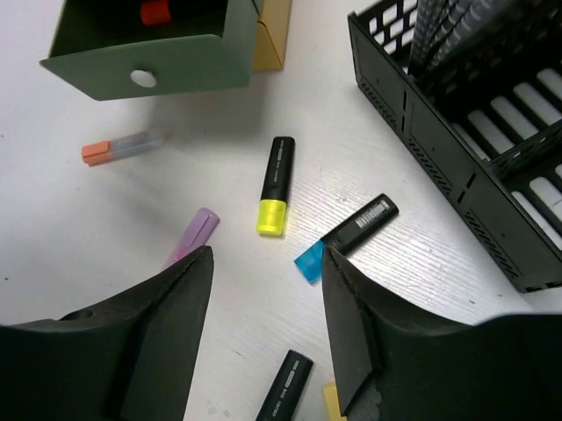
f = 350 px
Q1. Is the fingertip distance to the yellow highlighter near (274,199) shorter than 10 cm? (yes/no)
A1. no

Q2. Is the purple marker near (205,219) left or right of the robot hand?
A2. left

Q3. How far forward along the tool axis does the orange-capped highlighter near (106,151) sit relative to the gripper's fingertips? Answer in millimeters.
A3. 249 mm

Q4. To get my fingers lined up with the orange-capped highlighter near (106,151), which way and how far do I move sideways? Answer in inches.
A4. left: 8 in

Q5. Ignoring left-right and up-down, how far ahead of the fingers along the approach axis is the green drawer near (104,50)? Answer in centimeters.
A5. 20 cm

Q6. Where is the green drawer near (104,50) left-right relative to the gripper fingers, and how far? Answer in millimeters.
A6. left: 143 mm

